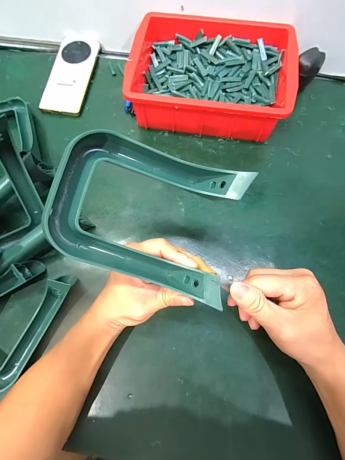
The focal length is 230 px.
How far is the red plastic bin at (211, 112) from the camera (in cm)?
38.2
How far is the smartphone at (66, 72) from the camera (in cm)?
42.3
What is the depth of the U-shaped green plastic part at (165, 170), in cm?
21.7
